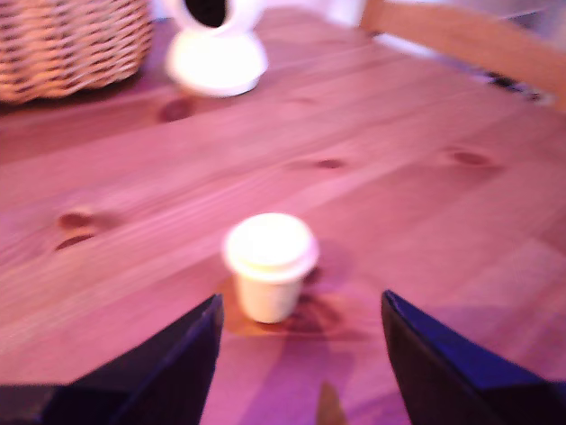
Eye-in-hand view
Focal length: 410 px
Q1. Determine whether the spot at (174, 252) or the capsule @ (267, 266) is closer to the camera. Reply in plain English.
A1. The capsule @ (267, 266) is in front.

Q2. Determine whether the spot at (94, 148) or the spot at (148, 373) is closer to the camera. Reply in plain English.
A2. The spot at (148, 373) is in front.

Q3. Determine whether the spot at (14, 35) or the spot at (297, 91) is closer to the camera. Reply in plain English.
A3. The spot at (14, 35) is in front.

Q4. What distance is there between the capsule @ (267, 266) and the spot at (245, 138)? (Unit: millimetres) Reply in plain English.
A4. I'd say 173 mm.

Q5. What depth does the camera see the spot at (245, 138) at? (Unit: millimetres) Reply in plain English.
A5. The depth is 307 mm.

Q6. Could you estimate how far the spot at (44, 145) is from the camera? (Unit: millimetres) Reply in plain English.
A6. 279 mm.

